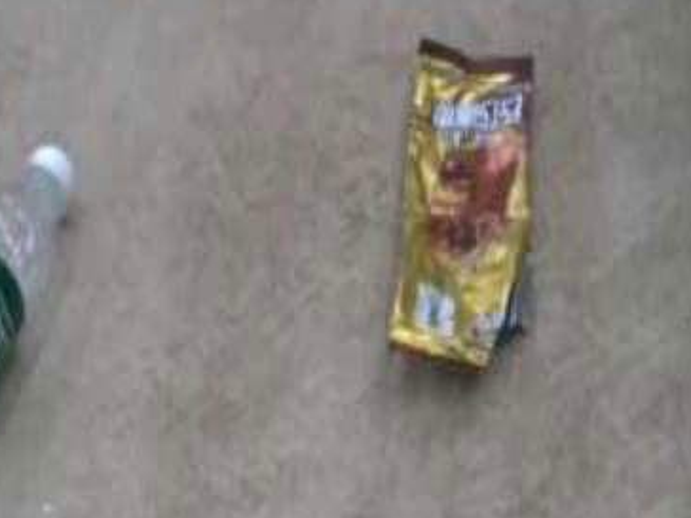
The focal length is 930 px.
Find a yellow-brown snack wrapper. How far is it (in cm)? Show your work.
Location: (467, 211)
Edge pixels: (404, 199), (529, 211)
Apparent span = √((529 - 404)² + (211 - 199)²) = 126 px
Actual span ≈ 7.0 cm
Distance from the camera = focal length × actual span / apparent span = 930 × 7.0 / 126 = 51.7 cm
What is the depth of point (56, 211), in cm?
58.3
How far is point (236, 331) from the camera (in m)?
0.521
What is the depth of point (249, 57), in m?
0.669
